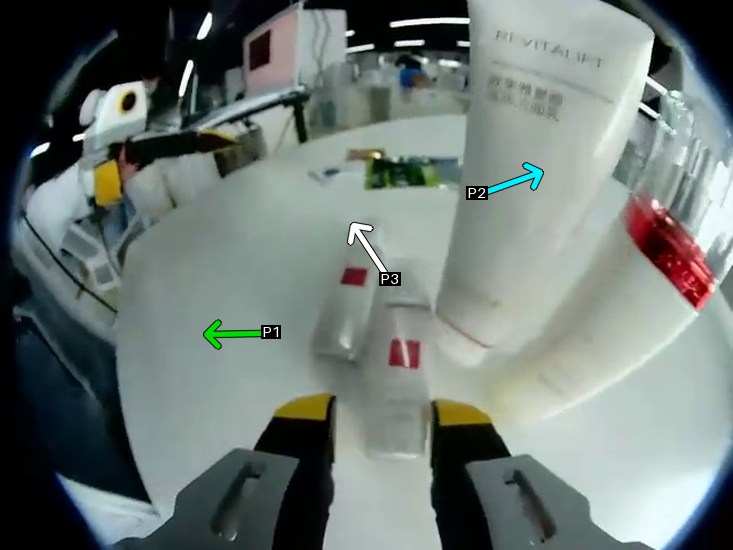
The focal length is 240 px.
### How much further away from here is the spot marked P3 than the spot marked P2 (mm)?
180 mm

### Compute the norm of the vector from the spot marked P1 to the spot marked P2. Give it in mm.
217 mm

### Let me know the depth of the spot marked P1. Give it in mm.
151 mm

